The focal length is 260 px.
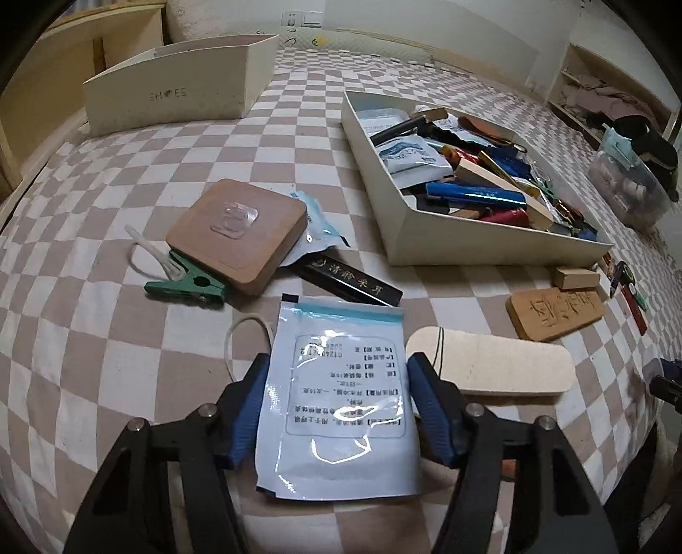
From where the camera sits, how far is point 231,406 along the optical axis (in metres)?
0.077

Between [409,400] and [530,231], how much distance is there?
5.76 inches

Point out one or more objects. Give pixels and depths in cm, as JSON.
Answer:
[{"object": "pale blue printed sachet", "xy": [341, 401], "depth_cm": 9.8}, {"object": "green clip", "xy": [188, 289], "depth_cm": 12.3}, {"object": "taller white box marked SHOES", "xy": [171, 98], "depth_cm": 23.6}, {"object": "rounded pale wooden board", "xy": [495, 373], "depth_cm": 12.0}, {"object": "square wooden block", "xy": [239, 234], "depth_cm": 13.7}]

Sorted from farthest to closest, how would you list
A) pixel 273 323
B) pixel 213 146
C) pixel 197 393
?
pixel 213 146
pixel 273 323
pixel 197 393

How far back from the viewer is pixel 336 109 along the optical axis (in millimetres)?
338

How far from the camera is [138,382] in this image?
3.80 inches

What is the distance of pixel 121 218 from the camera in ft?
0.498

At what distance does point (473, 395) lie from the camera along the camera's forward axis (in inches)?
4.88

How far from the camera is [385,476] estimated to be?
8.2 centimetres

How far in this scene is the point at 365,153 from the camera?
199mm

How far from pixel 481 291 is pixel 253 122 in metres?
0.337

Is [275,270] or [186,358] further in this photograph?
[275,270]

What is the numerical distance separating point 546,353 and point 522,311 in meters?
0.038

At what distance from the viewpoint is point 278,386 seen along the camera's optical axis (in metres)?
0.098

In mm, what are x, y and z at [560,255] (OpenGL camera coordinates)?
(212, 34, -182)

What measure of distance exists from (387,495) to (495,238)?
0.163 meters

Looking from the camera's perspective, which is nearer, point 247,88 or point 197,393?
point 197,393

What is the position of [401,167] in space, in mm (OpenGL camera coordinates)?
(52, 102, -192)
